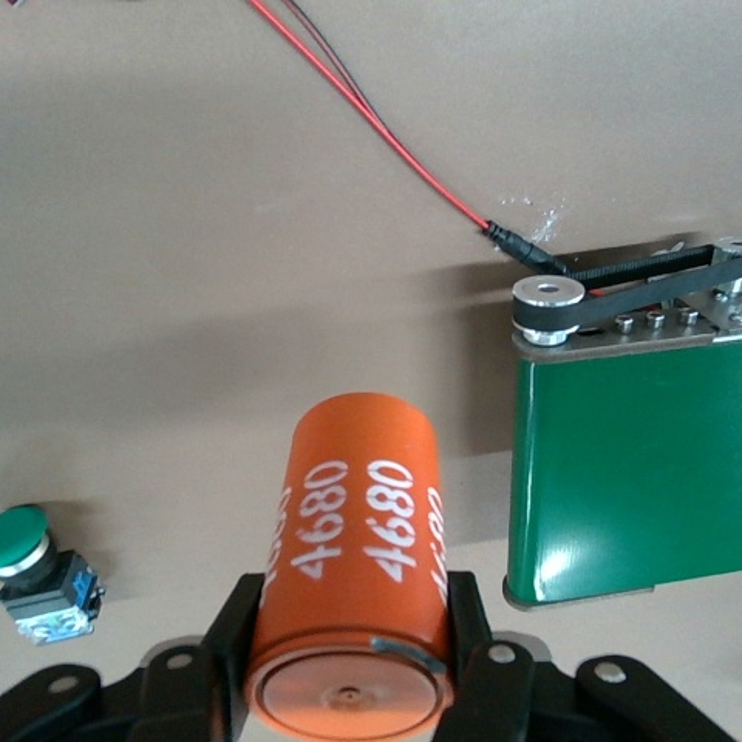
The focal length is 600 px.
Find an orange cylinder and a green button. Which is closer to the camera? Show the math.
Orange cylinder: pixel (351, 637), depth ≈ 11.3 cm
Green button: pixel (14, 532), depth ≈ 30.7 cm
Depths: 11.3 < 30.7
Closer to the camera: orange cylinder
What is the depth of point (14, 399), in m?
0.290
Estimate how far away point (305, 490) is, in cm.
14.8
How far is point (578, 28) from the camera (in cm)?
24.4
